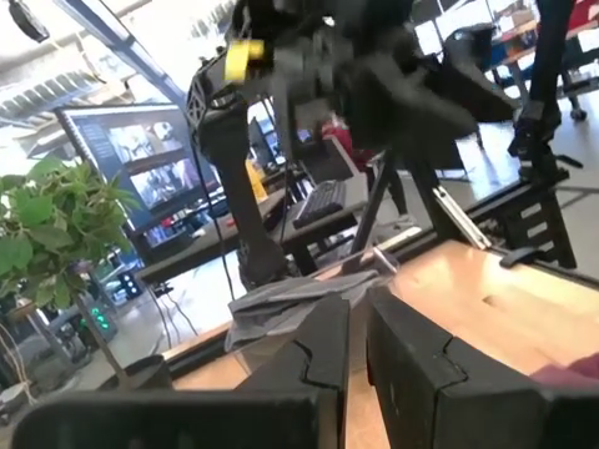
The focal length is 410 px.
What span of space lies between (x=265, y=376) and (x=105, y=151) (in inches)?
55.60

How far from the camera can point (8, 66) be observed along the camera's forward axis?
14.203ft

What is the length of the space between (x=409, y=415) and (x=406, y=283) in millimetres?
662

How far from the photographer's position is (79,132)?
4.047ft

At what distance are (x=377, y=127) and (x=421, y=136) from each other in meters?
0.026

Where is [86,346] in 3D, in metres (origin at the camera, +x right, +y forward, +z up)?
(-2.442, 4.698, -1.400)

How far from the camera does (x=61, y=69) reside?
4.444 metres

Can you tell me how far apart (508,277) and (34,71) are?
520.4cm

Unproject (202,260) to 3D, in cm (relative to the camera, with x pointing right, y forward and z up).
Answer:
(-31.4, 133.2, -11.6)

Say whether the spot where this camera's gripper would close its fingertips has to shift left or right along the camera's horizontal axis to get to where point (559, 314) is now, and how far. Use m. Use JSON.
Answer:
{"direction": "right", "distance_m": 0.281}

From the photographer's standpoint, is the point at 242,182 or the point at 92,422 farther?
the point at 242,182

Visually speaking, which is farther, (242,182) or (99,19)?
(99,19)

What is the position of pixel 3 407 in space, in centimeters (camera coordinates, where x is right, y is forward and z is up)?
(-260.1, 360.2, -160.8)

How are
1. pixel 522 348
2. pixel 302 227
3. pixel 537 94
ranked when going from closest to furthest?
1. pixel 522 348
2. pixel 537 94
3. pixel 302 227

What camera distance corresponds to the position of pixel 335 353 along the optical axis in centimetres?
6.9

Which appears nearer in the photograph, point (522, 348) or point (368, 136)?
point (368, 136)

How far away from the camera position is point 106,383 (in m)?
0.614

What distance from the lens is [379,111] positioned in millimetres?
232

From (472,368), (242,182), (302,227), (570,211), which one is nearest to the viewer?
(472,368)

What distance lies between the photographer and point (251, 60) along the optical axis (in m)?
0.335

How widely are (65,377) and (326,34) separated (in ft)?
15.823

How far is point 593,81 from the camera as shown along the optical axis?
12.550 ft

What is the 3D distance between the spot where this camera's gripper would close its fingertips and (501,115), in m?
0.192

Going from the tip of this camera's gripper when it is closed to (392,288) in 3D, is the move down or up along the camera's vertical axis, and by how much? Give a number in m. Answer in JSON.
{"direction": "down", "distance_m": 0.064}

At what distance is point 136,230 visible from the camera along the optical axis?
4.294ft

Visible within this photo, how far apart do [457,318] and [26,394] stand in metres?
4.418

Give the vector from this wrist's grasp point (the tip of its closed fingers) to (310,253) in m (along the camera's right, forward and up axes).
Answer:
(0.019, 1.126, -0.069)
